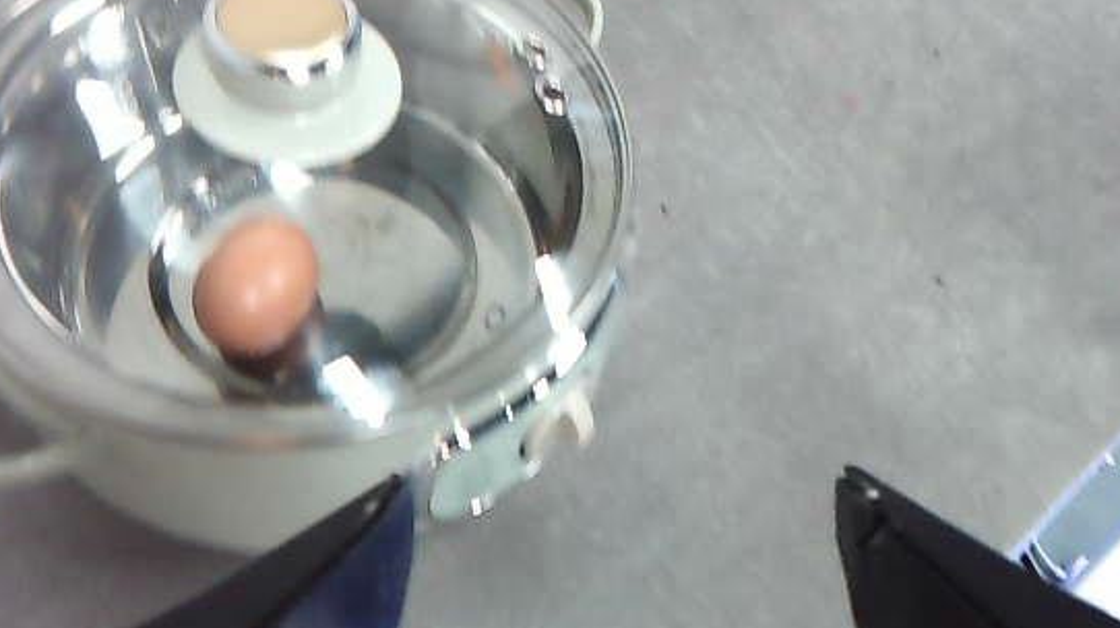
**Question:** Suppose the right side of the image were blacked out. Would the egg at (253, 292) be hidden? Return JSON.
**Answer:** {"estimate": "no"}

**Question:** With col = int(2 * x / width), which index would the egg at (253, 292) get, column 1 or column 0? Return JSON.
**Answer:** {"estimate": "column 0"}

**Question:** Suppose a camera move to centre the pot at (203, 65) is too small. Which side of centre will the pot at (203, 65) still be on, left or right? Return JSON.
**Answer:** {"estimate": "left"}

